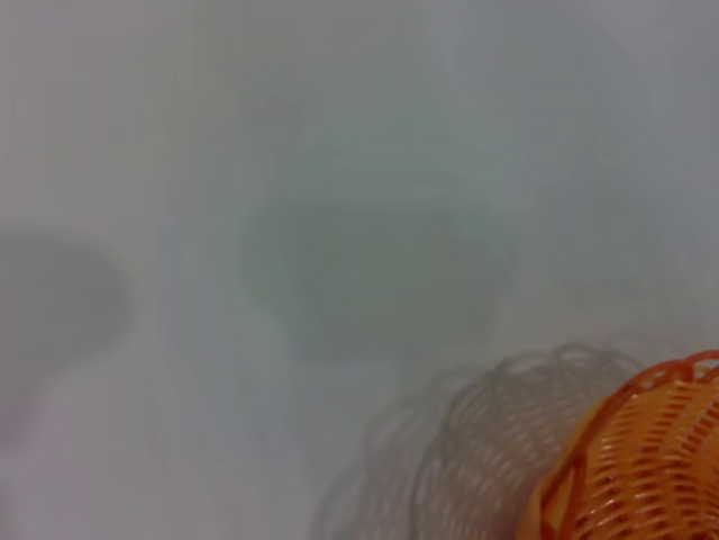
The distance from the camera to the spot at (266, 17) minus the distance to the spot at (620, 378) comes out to -5 centimeters.
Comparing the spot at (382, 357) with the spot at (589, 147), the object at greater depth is the spot at (589, 147).
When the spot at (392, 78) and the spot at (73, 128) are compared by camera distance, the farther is the spot at (392, 78).
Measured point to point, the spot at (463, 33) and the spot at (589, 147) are 8 centimeters apart.
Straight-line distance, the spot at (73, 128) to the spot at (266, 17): 8 centimeters.
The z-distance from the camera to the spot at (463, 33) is 29 centimeters.
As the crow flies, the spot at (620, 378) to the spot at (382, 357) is 12 centimeters.
